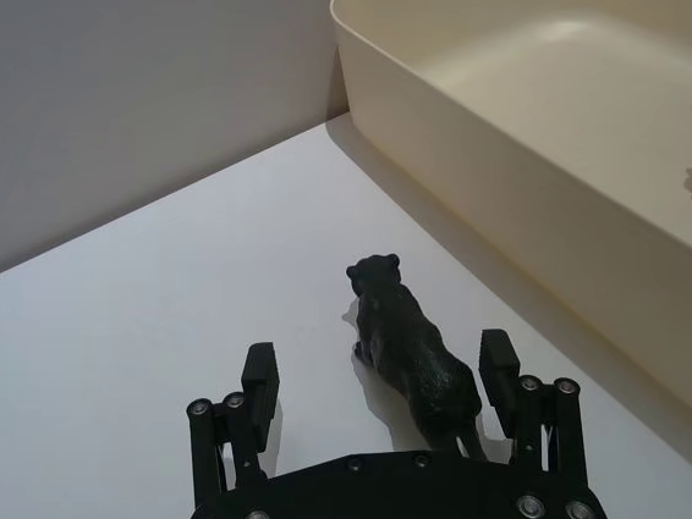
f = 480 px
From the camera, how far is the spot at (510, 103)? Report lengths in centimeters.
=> Approximately 31.2 centimeters.
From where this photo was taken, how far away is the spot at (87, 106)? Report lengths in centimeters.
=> Approximately 24.8 centimeters.
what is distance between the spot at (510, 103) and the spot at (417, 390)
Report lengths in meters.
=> Approximately 0.221 meters.
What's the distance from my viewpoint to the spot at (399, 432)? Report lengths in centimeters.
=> Approximately 20.2 centimeters.
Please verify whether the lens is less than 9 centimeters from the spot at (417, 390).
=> No.
